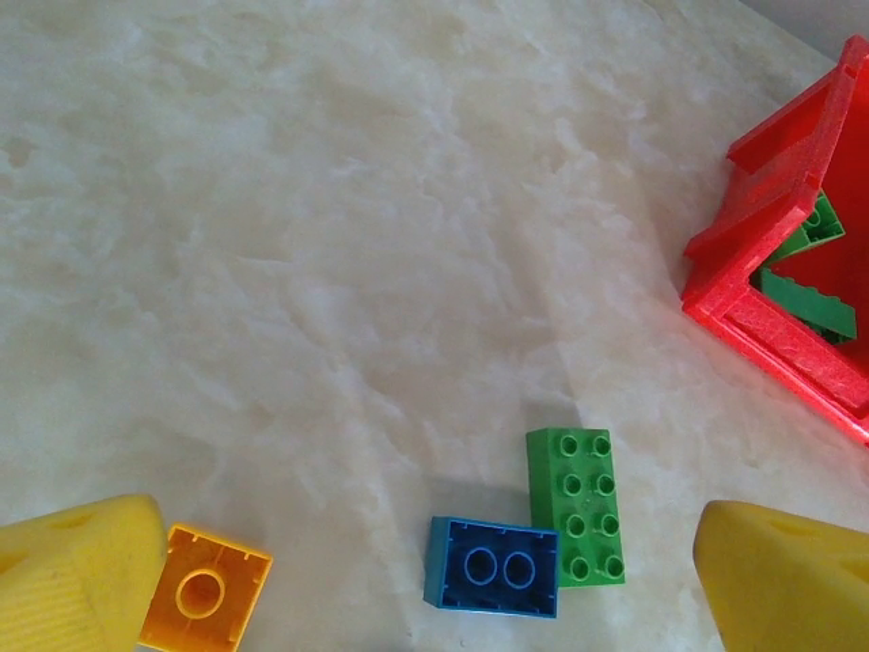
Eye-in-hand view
Operator: In the camera view, does sliding the orange lego seen at (205, 592) toward the blue lego seen at (492, 565) mean moving it left or right?
Robot: right
Operator: Project the centers of the orange lego seen at (205, 592) and the green lego seen at (576, 505) onto the image's horizontal axis. Which end of the resulting interval, right or left, comes from the green lego seen at (576, 505)?
Robot: right
Operator: In a left-right flipped copy of this image, is the gripper to the right or left of the green lego seen at (576, 505)?
Robot: right
